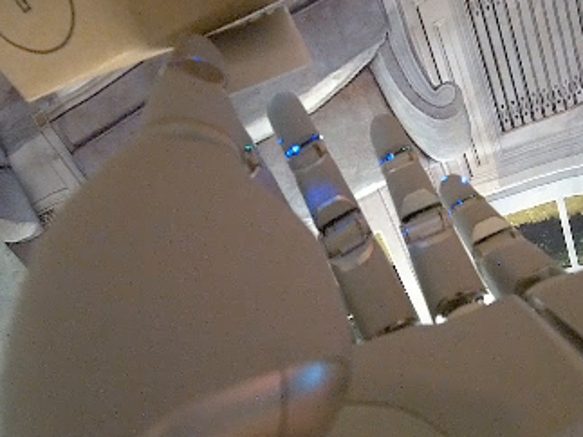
range to the spot at x=352, y=138: 0.604 metres
point-to-point distance the spot at x=439, y=15–the spot at x=352, y=138: 0.192 metres
the spot at x=53, y=204 camera depth: 0.805 metres
distance the spot at x=540, y=123 to the spot at x=545, y=232: 0.162 metres
lens-to-spot at x=439, y=15 distance: 0.498 metres
